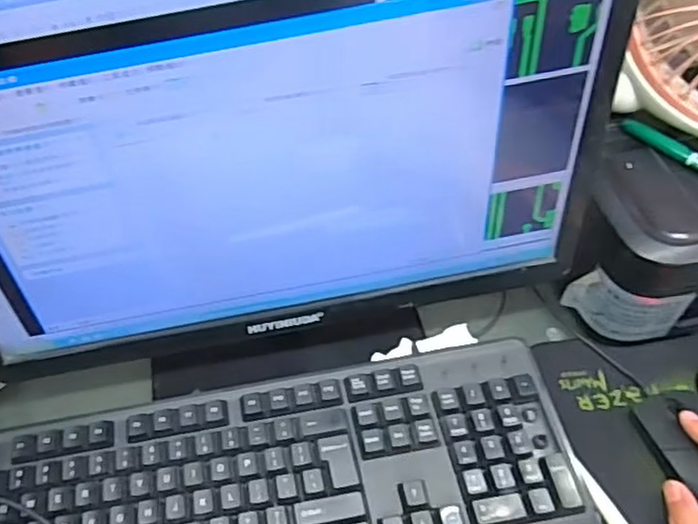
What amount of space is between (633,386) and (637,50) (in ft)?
0.821

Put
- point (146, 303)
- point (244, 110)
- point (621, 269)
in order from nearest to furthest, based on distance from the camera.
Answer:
point (244, 110) → point (146, 303) → point (621, 269)

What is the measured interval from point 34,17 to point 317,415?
317 millimetres

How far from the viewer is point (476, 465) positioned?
0.450 metres

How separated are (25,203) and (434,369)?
30.8 cm

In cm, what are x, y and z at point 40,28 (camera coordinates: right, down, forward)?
(-14.9, -11.3, 28.1)

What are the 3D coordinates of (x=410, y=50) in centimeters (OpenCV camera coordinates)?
(3.2, -11.5, 33.9)

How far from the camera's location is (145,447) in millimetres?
441

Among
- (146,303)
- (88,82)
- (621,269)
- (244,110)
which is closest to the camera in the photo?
(88,82)

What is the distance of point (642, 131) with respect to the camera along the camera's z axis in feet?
1.651

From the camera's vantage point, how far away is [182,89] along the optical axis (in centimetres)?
32.5

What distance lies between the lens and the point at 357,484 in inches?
17.33

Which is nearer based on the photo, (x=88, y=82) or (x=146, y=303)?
(x=88, y=82)

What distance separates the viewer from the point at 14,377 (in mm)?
457

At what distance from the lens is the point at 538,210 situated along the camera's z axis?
0.450m

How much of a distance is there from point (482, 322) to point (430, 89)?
0.829 feet

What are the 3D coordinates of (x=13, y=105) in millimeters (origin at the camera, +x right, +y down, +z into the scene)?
(-174, -81, 303)

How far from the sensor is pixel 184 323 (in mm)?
447

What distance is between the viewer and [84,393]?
546mm

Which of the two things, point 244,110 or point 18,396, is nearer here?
point 244,110

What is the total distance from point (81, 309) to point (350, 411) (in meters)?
0.204

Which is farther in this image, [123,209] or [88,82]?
[123,209]

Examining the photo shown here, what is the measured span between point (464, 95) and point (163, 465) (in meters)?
0.316
